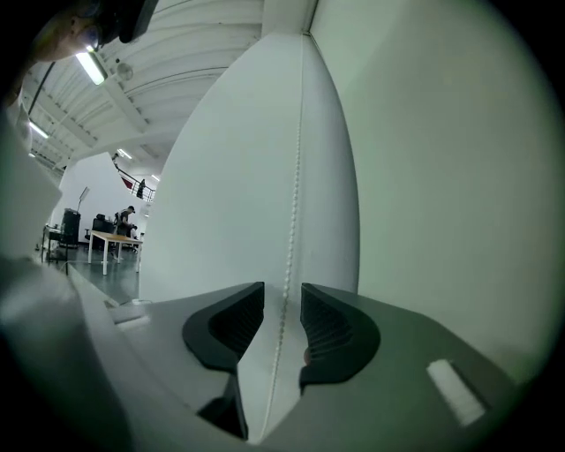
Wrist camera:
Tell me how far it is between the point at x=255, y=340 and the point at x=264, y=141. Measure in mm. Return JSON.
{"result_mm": 200}
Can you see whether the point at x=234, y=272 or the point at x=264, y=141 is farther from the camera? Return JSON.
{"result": "point at x=264, y=141"}
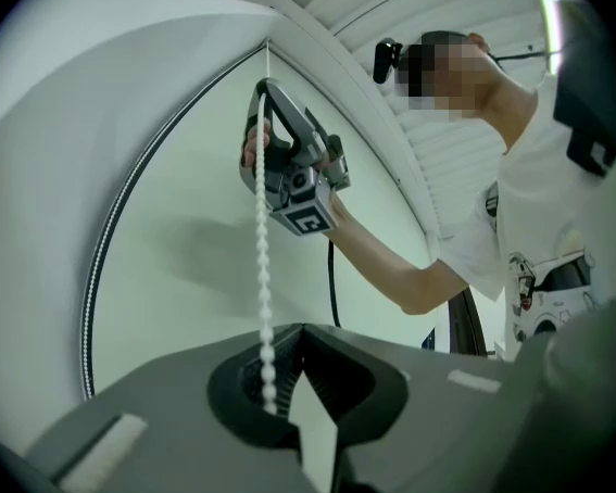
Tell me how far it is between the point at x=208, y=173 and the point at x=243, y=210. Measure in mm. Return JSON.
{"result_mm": 98}
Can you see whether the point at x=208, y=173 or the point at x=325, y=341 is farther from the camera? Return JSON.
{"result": "point at x=208, y=173"}
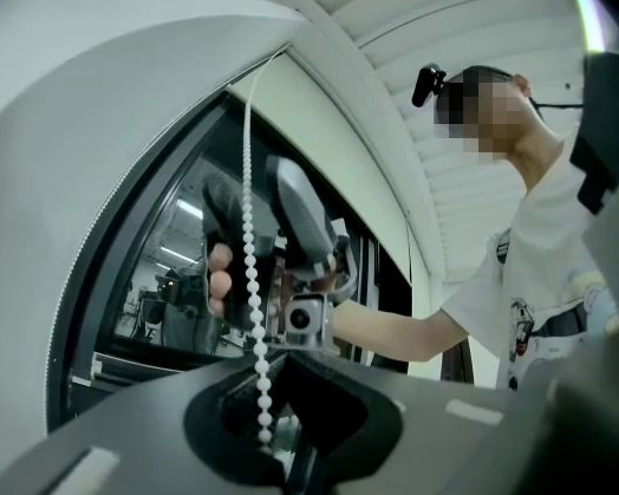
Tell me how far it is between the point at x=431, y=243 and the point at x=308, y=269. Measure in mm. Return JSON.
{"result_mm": 2599}
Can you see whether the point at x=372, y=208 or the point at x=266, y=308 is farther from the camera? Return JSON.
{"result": "point at x=372, y=208"}
